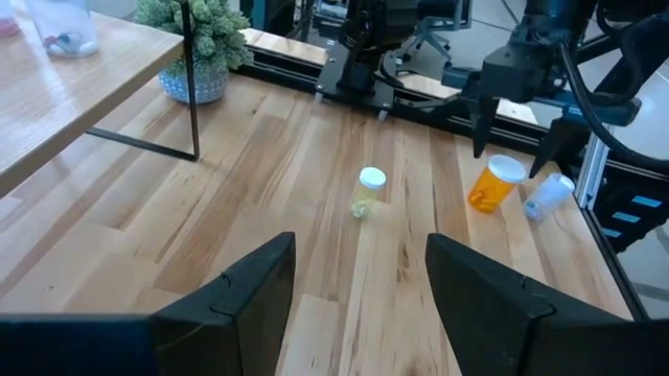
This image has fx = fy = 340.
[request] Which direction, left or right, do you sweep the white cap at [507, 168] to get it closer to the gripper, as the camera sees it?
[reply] left
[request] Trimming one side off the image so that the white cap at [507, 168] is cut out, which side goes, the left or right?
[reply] right
